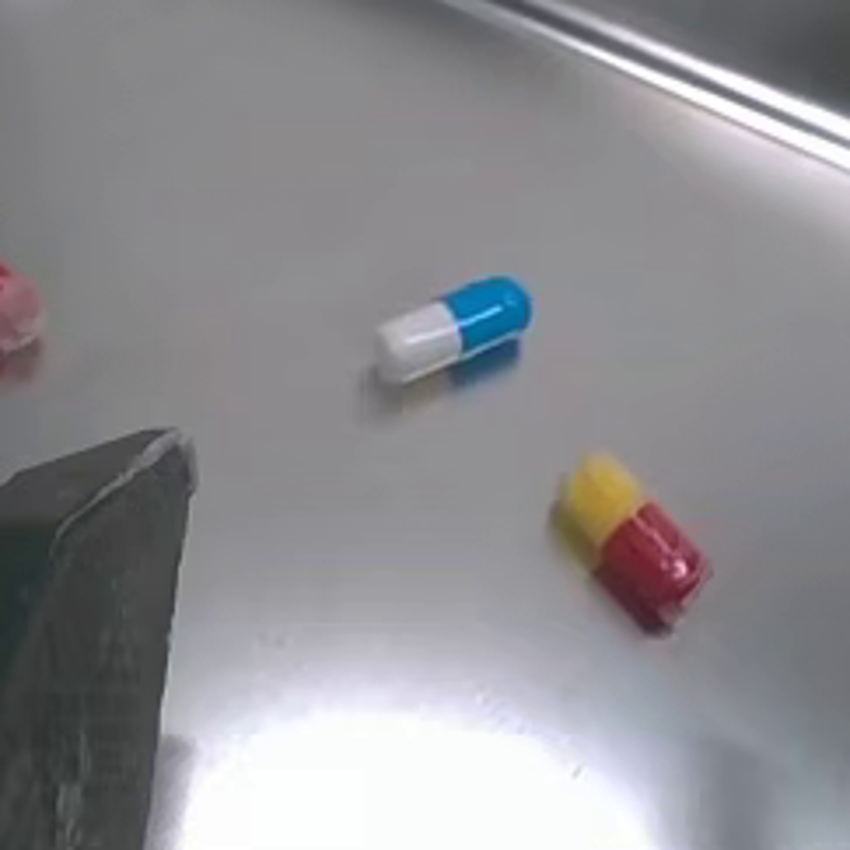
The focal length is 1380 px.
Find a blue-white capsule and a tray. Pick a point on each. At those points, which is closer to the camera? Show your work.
Blue-white capsule: at (480, 316), depth ≈ 15.1 cm
Tray: at (285, 8), depth ≈ 18.6 cm
Compare the depths: 15.1 < 18.6
Closer: blue-white capsule
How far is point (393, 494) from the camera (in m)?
0.143
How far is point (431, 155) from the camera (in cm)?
17.4
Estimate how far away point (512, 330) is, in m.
0.154
